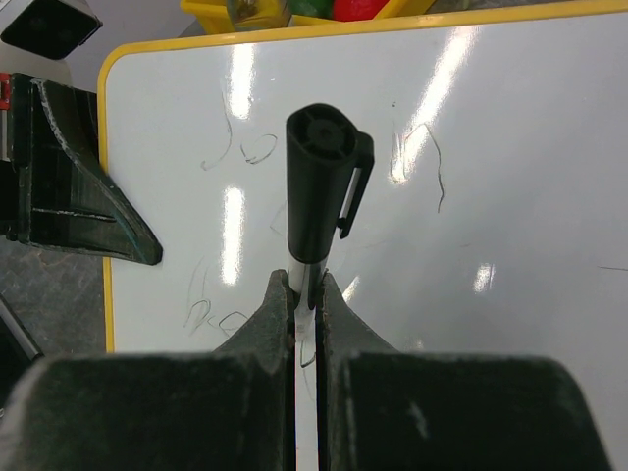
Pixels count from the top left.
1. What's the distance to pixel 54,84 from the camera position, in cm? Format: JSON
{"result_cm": 22.5}
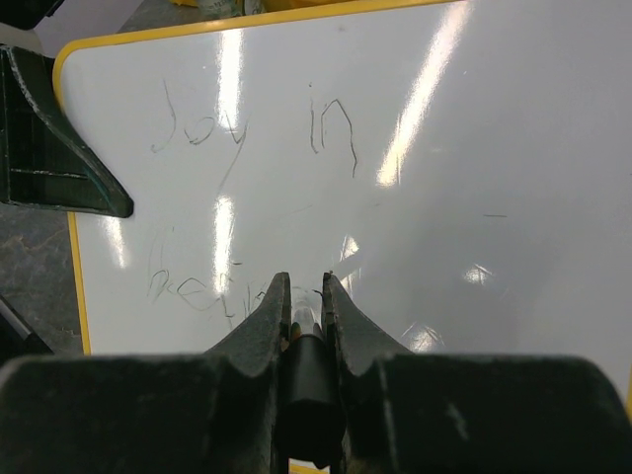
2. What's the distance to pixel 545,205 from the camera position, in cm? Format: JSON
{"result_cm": 20.2}
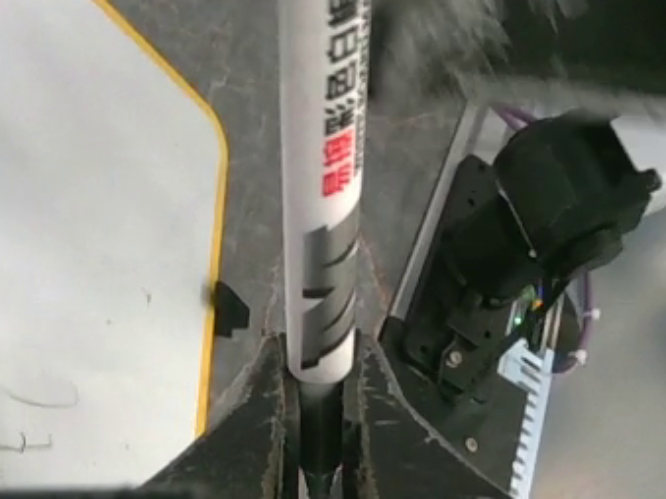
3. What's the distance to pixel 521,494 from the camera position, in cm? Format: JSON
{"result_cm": 48.0}
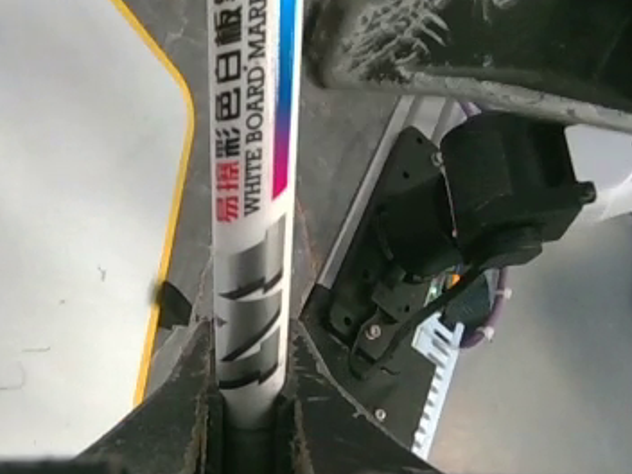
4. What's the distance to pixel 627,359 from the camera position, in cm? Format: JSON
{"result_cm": 67.7}
